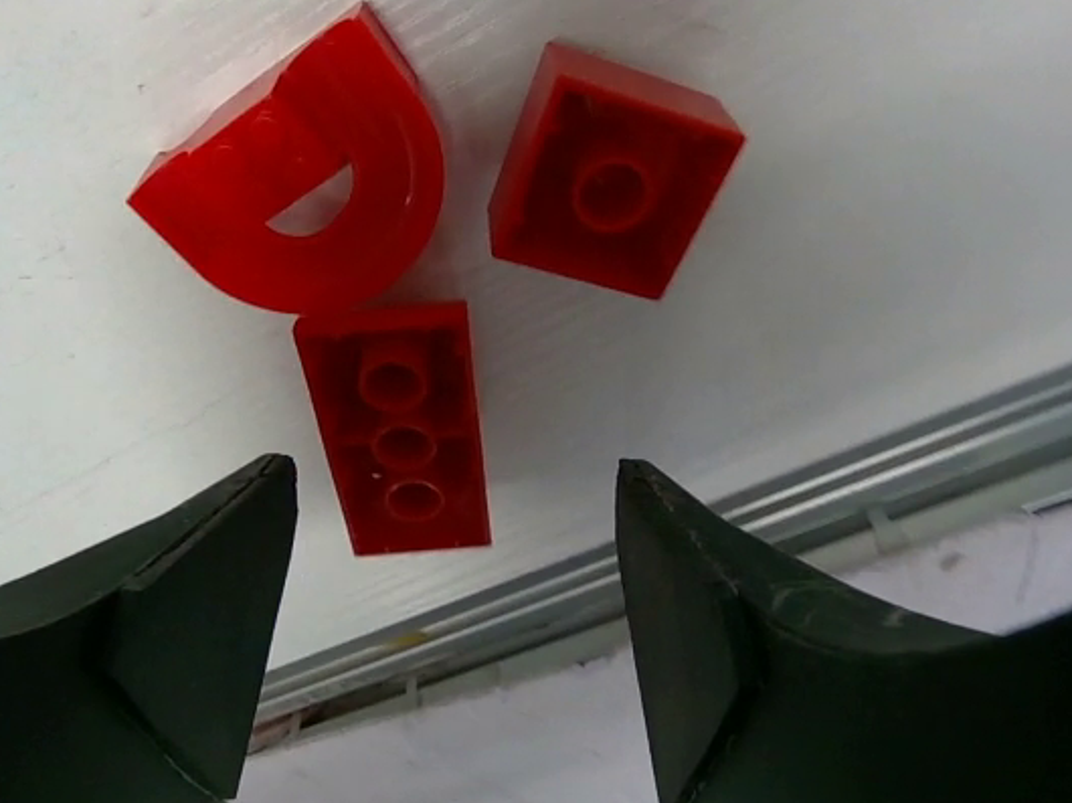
Does the red curved lego @ (340, 104) have to shift right or left so it's in the horizontal middle of the photo?
=> right
Does the width of the red curved lego @ (340, 104) exceed 0.08m? Return a boolean.
=> false
Relative to the glossy red studded plastic brick @ (619, 160), which way is the red curved lego @ (340, 104) in the photo: right or left?
=> left
